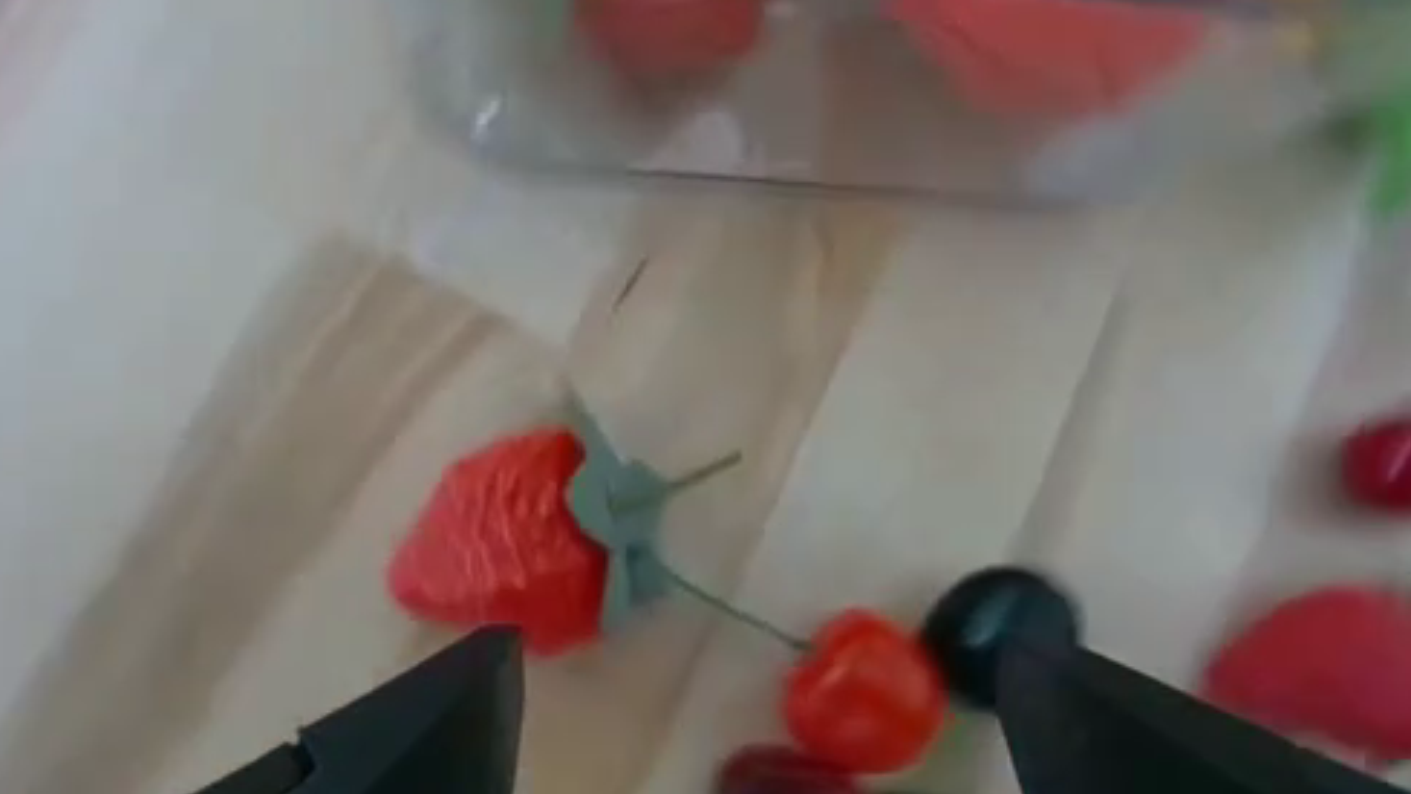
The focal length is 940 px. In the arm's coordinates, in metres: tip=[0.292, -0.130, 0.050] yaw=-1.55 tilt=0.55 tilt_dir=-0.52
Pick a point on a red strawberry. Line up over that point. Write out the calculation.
Red strawberry: pixel (1337, 671)
Going straight down, the gripper lands at: (658, 649)
Offset right in the image ≈ 0.110 m
Offset up in the image ≈ -0.004 m
Image right, in the arm's axes = (cos(yaw), sin(yaw)) = (cos(-1.55), sin(-1.55)) = (0.021, -1.000)
Image up, in the arm's axes = (-sin(yaw), cos(yaw)) = (1.000, 0.021)
Move = offset right × image right + offset up × image up = 0.110 × (0.021, -1.000) + (-0.004) × (1.000, 0.021) = (-0.002, -0.110) m
Target = tip + move = (0.292, -0.130) + (-0.002, -0.110) = (0.290, -0.240) m
Length of the move = √((-0.002)² + (-0.110)²) = 0.110 m
Lined up before moving (within 0.02 m)? 0.110 ≥ 0.02, so no
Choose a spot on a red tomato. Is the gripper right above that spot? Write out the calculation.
Red tomato: pixel (867, 697)
Going straight down, the gripper lands at: (658, 649)
Offset right in the image ≈ 0.028 m
Offset up in the image ≈ -0.007 m
Image right, in the arm's axes = (cos(yaw), sin(yaw)) = (cos(-1.55), sin(-1.55)) = (0.021, -1.000)
Image up, in the arm's axes = (-sin(yaw), cos(yaw)) = (1.000, 0.021)
Move = offset right × image right + offset up × image up = 0.028 × (0.021, -1.000) + (-0.007) × (1.000, 0.021) = (-0.006, -0.028) m
Target = tip + move = (0.292, -0.130) + (-0.006, -0.028) = (0.286, -0.158) m
Length of the move = √((-0.006)² + (-0.028)²) = 0.029 m
Lined up (within 0.02 m)? 0.029 ≥ 0.02, so no
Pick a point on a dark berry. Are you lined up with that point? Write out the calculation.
Dark berry: pixel (1002, 610)
Going straight down, the gripper lands at: (658, 649)
Offset right in the image ≈ 0.050 m
Offset up in the image ≈ 0.006 m
Image right, in the arm's axes = (cos(yaw), sin(yaw)) = (cos(-1.55), sin(-1.55)) = (0.021, -1.000)
Image up, in the arm's axes = (-sin(yaw), cos(yaw)) = (1.000, 0.021)
Move = offset right × image right + offset up × image up = 0.050 × (0.021, -1.000) + 0.006 × (1.000, 0.021) = (0.007, -0.050) m
Target = tip + move = (0.292, -0.130) + (0.007, -0.050) = (0.299, -0.180) m
Length of the move = √(0.007² + (-0.050)²) = 0.050 m
Lined up (within 0.02 m)? 0.050 ≥ 0.02, so no
